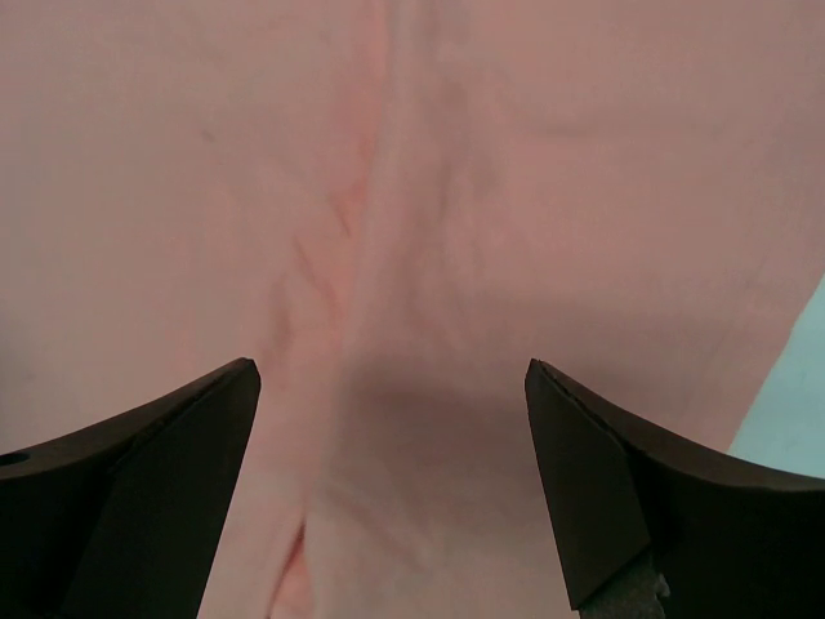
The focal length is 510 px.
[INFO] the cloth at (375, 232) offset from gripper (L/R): Left 1.2 centimeters
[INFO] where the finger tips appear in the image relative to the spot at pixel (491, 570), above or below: Above
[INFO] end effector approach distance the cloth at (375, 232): 10.2 centimeters
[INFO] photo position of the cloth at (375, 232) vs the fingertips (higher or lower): Higher
